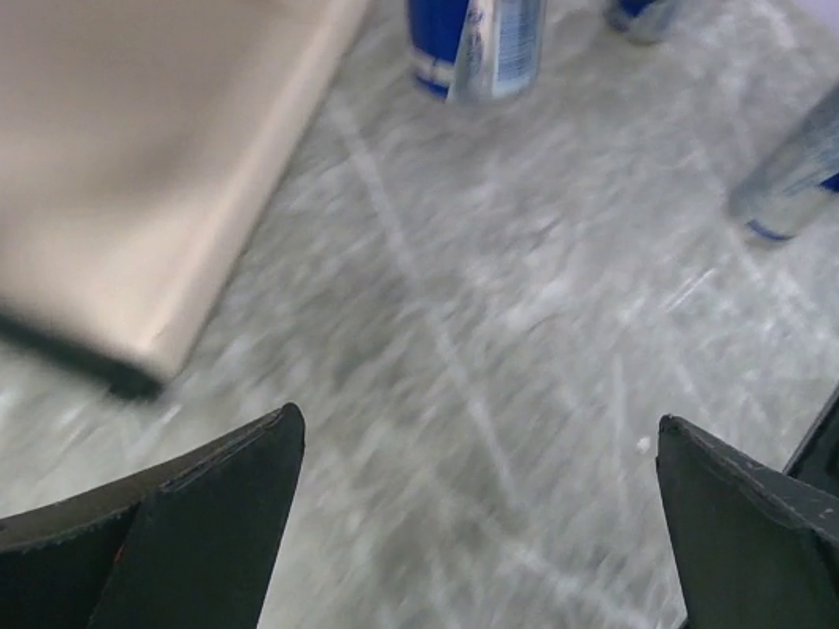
[INFO] the slim can seen at (642, 19) offset from the fingertips along pointing direction (meters): 0.397
[INFO] lateral correction for the slim can seen at (642, 19): right
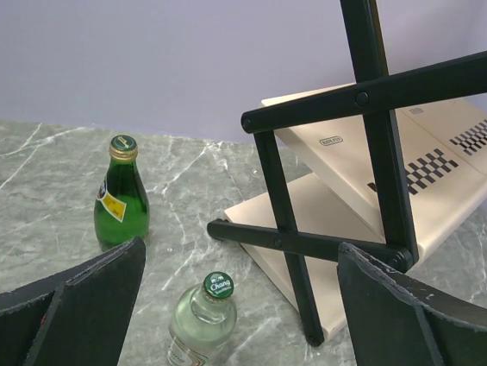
[INFO] the green bottle seen at (121, 211) offset from the fingertips along pointing direction (meters): 0.164
[INFO] lateral correction for the green bottle seen at (121, 211): left
